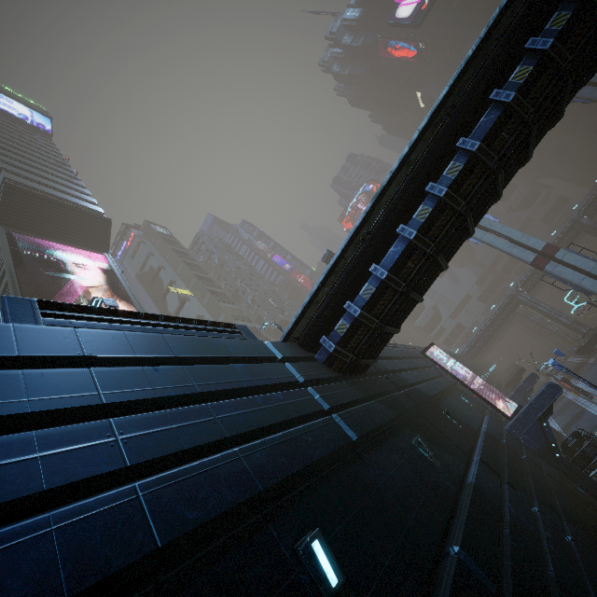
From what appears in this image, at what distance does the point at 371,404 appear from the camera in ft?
29.4

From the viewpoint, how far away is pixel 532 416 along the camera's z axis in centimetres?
1616

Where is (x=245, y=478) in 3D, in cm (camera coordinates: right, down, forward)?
(-73, 248, 412)

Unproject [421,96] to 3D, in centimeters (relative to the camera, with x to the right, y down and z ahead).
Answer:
(3254, -5358, 7919)

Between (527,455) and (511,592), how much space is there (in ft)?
39.7

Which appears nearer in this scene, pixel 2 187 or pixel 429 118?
pixel 429 118

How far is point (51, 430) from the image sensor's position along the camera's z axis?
324 cm

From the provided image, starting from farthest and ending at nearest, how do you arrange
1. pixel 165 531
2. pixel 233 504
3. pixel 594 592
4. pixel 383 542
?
1. pixel 594 592
2. pixel 383 542
3. pixel 233 504
4. pixel 165 531

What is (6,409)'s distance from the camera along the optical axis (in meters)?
3.16

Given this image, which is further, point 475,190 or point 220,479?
point 475,190

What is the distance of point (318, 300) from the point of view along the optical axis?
979cm

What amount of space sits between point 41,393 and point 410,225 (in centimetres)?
858

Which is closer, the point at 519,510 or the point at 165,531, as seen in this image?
the point at 165,531

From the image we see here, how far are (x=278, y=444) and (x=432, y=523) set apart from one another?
373 centimetres

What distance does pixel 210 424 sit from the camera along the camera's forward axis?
4602 millimetres

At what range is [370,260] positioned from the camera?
8.95 meters

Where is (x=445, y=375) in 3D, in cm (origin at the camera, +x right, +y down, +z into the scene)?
(1086, 569, 2206)

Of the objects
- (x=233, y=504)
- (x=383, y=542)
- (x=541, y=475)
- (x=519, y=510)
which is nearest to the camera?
(x=233, y=504)

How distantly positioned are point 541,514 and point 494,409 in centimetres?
1127

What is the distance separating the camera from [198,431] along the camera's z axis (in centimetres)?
436

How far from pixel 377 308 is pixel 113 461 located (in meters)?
7.27

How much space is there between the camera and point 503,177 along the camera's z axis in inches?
334

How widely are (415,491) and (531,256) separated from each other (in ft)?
89.2
